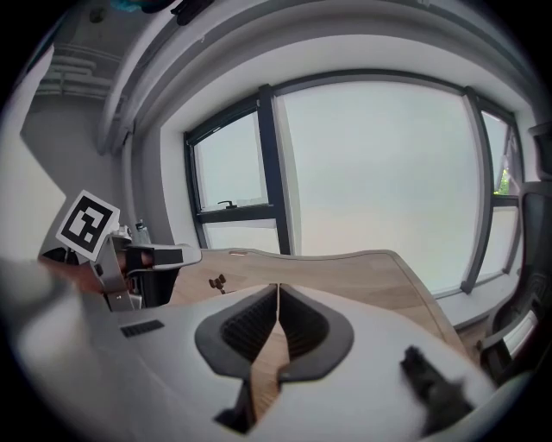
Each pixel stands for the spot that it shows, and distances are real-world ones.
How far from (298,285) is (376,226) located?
27.68 inches

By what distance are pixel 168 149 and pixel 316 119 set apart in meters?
1.280

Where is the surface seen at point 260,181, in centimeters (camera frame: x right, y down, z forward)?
(-12.8, -28.8, 94.5)

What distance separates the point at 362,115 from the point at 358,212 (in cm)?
63.0

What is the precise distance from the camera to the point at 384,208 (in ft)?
2.236

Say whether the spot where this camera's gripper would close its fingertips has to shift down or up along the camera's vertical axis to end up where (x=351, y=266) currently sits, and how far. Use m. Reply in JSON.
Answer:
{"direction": "down", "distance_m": 0.098}

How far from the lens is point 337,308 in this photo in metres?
0.067

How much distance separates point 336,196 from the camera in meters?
0.780

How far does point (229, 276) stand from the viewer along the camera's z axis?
422 millimetres

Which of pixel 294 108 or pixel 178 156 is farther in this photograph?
pixel 178 156

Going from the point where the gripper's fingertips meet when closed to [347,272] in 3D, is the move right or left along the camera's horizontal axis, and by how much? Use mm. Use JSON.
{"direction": "right", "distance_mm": 219}

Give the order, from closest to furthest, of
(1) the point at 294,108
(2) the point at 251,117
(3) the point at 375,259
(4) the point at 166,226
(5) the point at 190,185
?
1. (3) the point at 375,259
2. (1) the point at 294,108
3. (2) the point at 251,117
4. (4) the point at 166,226
5. (5) the point at 190,185

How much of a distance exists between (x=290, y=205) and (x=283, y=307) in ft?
2.583

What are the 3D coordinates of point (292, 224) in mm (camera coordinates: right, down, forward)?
(102, 26, 887)

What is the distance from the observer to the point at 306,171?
81.4 cm

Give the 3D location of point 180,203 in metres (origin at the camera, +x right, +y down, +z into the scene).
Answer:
(-0.920, -0.161, 1.061)

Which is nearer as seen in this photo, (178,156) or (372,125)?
(372,125)

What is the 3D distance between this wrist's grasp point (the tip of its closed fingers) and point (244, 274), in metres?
0.369

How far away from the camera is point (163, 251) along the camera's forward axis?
5.08 inches

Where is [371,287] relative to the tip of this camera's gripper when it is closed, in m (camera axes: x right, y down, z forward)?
(0.250, 0.121, 0.169)

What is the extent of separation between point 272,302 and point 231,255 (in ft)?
1.876

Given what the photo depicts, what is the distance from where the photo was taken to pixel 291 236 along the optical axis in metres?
0.885

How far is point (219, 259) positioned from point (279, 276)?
33.9cm

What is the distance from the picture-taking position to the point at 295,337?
0.080m

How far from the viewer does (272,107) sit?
699mm

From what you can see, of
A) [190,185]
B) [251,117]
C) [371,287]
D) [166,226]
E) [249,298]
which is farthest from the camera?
[190,185]

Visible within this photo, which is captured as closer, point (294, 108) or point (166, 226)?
point (294, 108)
